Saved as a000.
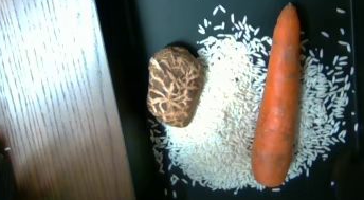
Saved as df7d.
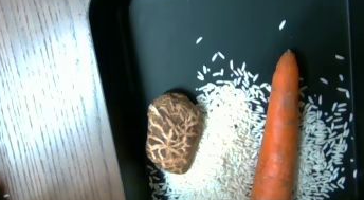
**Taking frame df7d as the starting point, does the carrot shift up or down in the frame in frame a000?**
up

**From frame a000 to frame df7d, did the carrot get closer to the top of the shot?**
no

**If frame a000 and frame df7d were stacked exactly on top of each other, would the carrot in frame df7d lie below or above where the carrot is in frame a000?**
below

